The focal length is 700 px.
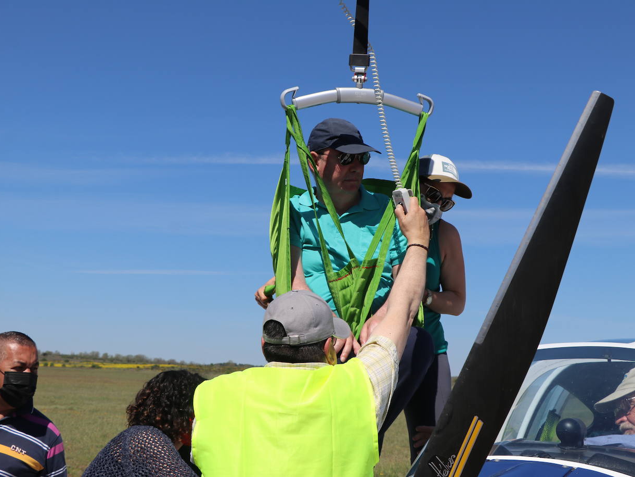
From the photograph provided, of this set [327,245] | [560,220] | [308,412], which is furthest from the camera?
[327,245]

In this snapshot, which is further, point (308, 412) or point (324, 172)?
point (324, 172)

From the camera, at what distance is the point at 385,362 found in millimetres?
2537

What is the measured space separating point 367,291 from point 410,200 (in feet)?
1.73

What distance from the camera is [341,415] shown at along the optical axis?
2361 mm

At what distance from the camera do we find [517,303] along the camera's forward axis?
2833mm

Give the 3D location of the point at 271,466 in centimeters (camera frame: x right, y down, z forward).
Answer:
(-15, 75, 232)

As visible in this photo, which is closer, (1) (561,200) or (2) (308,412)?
(2) (308,412)

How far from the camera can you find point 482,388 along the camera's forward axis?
277 centimetres

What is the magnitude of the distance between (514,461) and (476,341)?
34.8 inches

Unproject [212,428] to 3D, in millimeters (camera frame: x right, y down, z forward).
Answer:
(-359, 648, 2404)

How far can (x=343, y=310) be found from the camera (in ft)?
11.4

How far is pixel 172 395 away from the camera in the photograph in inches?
151

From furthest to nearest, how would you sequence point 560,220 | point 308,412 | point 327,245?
point 327,245
point 560,220
point 308,412

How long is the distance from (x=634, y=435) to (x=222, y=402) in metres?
2.10

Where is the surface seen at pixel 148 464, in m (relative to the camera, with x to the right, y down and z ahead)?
(-0.75, 1.00, 3.12)

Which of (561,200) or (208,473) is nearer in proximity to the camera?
(208,473)

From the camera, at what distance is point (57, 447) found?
454cm

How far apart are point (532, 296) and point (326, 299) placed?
1135 millimetres

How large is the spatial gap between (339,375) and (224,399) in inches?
15.9

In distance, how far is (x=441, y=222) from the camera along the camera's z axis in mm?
3922

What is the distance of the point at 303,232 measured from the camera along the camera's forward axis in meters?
3.78

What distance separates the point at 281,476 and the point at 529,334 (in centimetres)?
118
